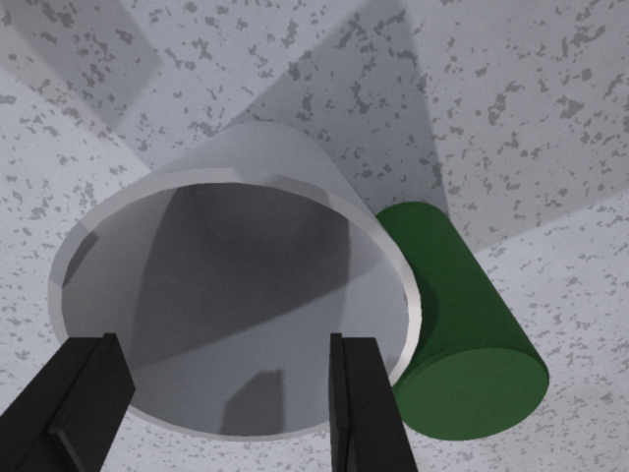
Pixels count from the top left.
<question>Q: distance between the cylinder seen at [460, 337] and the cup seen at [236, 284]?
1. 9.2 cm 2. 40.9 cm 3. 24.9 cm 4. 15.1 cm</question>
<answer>1</answer>
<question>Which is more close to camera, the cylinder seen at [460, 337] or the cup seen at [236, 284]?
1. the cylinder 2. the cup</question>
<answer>1</answer>
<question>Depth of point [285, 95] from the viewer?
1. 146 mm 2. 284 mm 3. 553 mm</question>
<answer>1</answer>
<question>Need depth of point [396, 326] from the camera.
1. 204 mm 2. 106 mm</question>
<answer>2</answer>
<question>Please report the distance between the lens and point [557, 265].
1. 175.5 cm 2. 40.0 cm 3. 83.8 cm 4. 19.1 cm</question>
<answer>4</answer>
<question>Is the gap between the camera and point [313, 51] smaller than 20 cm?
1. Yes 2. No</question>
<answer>1</answer>
